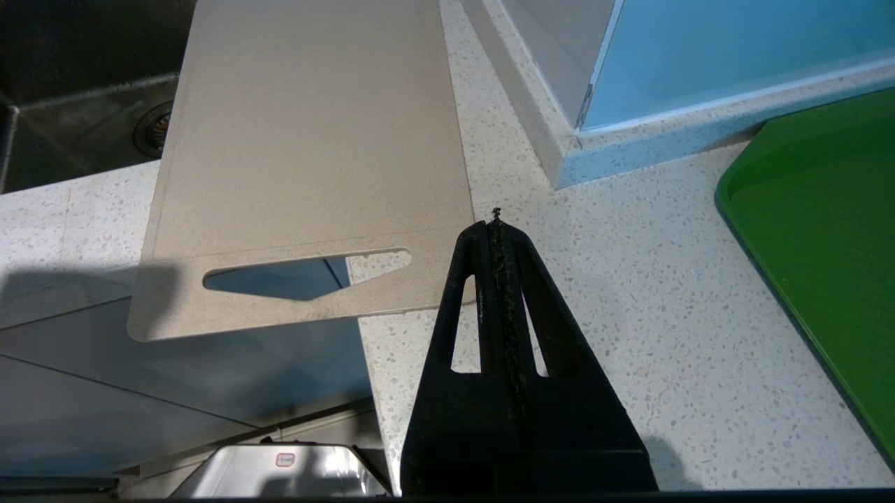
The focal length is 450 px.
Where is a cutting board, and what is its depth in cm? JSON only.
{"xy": [307, 139], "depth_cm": 34.2}
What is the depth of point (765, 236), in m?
0.324
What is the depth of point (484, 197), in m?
0.337
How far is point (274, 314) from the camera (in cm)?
29.7
